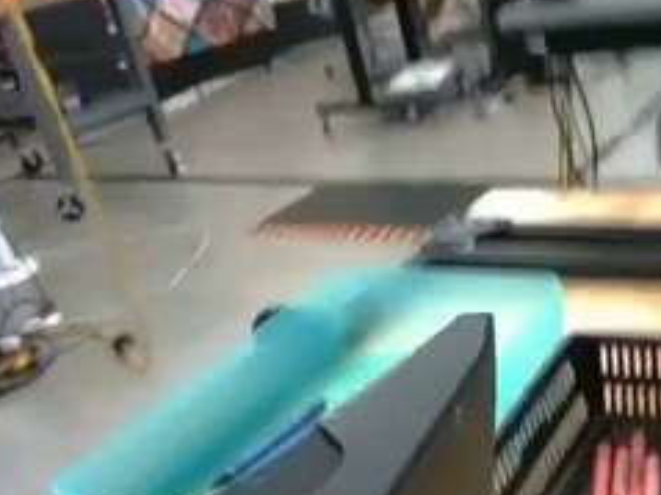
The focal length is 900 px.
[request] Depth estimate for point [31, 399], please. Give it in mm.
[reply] approx. 2830 mm
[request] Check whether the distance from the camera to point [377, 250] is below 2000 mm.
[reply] nope
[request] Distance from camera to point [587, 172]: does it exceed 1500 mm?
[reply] nope
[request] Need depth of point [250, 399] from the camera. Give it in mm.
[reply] approx. 607 mm
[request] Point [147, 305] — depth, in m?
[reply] approx. 3.229 m
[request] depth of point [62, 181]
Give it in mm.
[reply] approx. 4884 mm
